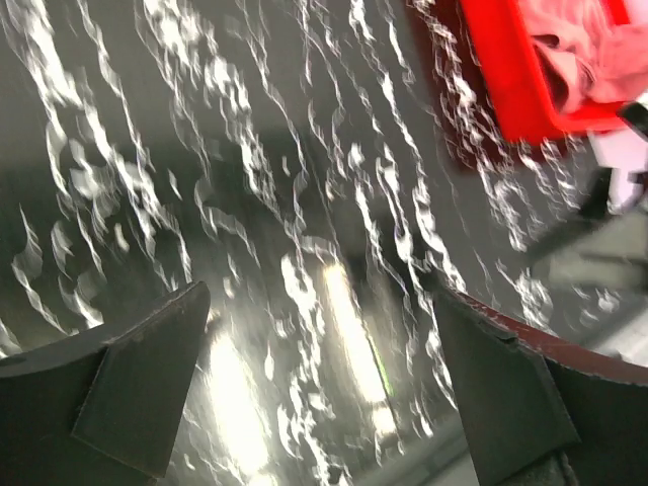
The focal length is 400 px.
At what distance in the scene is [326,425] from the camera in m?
0.340

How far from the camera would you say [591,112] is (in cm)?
54.8

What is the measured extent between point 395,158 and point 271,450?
0.311 meters

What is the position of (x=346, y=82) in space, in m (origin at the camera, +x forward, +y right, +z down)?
(0.425, 0.023, -0.177)

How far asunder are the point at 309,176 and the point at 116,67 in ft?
0.605

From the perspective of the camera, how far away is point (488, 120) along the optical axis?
523 millimetres

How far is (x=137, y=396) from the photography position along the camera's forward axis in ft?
0.309

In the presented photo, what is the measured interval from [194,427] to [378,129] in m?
0.337

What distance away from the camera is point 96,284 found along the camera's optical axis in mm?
283

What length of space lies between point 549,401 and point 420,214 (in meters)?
0.372

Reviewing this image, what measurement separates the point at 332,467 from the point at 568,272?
24.6 cm

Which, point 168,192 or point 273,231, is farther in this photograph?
point 273,231

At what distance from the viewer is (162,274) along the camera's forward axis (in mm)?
304

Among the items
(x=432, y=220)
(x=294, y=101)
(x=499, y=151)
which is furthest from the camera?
(x=499, y=151)

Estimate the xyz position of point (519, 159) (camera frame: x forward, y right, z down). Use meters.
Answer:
(0.538, 0.267, -0.120)

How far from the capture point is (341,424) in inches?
13.64

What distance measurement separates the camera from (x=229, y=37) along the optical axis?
37.0 cm

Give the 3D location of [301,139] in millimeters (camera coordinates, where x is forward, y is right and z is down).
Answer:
(385, -24, -105)

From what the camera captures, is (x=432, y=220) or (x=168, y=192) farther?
(x=432, y=220)

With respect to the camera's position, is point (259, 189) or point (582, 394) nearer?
point (582, 394)

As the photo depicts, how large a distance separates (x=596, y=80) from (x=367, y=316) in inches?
19.21

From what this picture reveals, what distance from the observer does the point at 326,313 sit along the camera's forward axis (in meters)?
0.361

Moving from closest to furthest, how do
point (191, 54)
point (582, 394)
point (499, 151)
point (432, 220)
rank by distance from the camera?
1. point (582, 394)
2. point (191, 54)
3. point (432, 220)
4. point (499, 151)
